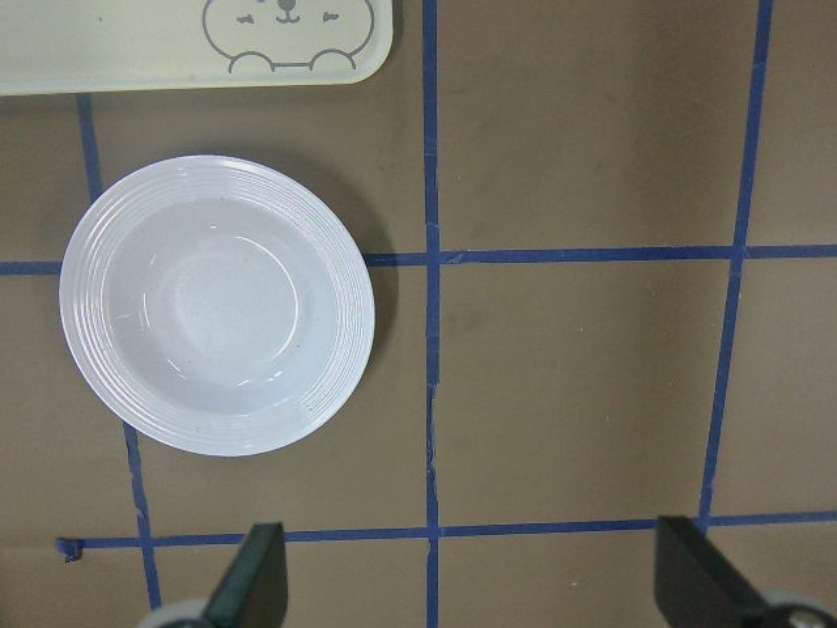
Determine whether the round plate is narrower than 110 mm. No.
